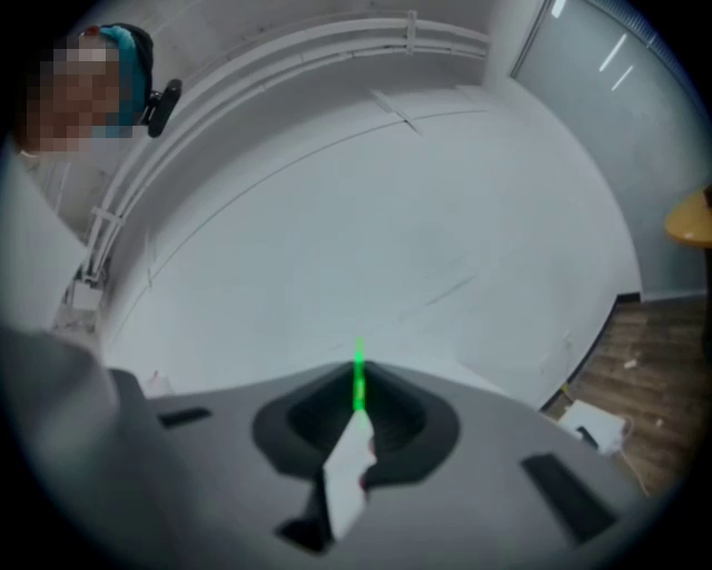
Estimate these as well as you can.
Input: How far from the camera would you say point (483,372) is? I need it in centimetres. A rough figure will do.
Output: 65
Input: From this vantage point, how far off is point (322,254)? I need it in centimetres. A rough figure will do.
Output: 80
Input: Roughly how far is point (328,341) from point (322,254) in the actual scene? I need it in centimetres. A rough figure will do.
Output: 41
Input: How far are point (483,372) and point (513,310) from each other? I need it in centimetres. A rough figure will do.
Output: 35
Input: Is point (513,310) less than 42 cm away from where the picture was taken? Write 1 for yes and 0 for no.
Output: 0
Input: In this picture, how far from the camera is point (451,314)? I need it in centimetres. A rough figure will do.
Output: 71
